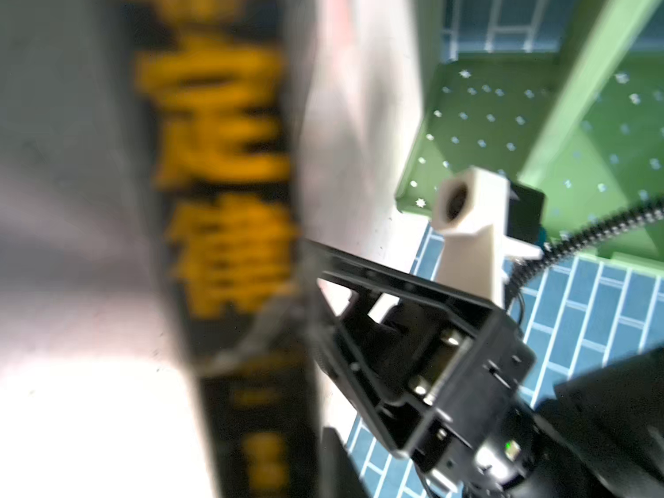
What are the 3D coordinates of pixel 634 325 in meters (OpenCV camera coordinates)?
(0.566, 0.137, 0.640)

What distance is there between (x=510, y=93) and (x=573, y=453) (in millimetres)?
369

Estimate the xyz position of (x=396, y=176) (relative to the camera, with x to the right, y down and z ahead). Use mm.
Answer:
(74, -80, 383)

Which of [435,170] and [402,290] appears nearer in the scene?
[402,290]

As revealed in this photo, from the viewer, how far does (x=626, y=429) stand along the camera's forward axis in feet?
0.436

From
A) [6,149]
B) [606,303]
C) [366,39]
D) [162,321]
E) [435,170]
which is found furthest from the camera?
[606,303]

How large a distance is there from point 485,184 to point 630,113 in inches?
12.72

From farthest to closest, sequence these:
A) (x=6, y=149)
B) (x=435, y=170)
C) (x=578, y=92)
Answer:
(x=435, y=170) → (x=578, y=92) → (x=6, y=149)

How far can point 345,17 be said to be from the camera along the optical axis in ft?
0.610

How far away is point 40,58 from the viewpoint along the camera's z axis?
0.219ft

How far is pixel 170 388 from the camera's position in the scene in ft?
0.424

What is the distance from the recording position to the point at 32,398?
78 mm

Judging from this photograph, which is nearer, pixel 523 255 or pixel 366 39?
pixel 523 255

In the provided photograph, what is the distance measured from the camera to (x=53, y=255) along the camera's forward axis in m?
0.076

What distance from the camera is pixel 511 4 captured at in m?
0.376

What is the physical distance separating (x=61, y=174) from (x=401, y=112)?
31.8 cm

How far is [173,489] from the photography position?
0.148m

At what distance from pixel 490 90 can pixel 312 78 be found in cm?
31.8

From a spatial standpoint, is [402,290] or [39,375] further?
[402,290]

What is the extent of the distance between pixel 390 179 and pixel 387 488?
0.630 metres

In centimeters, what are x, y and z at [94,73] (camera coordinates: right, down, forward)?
(-6.6, -4.6, 7.7)

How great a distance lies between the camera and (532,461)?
0.143m
